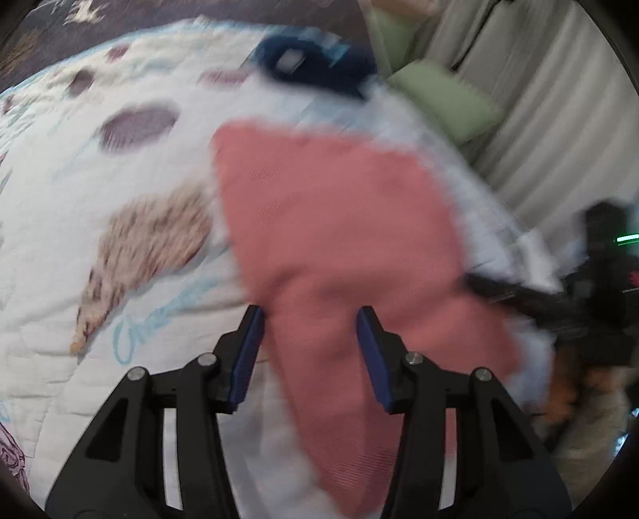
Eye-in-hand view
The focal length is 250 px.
**Question:** Distance of the point at (192, 133) from the lens? Report lengths in inches. Just the number.
**Answer:** 7.8

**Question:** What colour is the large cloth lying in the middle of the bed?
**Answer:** Coral pink

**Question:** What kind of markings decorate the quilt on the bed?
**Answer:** Scattered blotches, drawings and blue lettering

**Question:** Tell me the distance from the viewpoint to the spot near (447, 100). Report lengths in inches. Just the number.
**Answer:** 28.9

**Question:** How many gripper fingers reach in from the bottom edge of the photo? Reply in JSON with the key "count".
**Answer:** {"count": 2}

**Question:** Is the pink cloth near (331, 223) less than 14 inches out from the lens? (yes/no)
**Answer:** yes

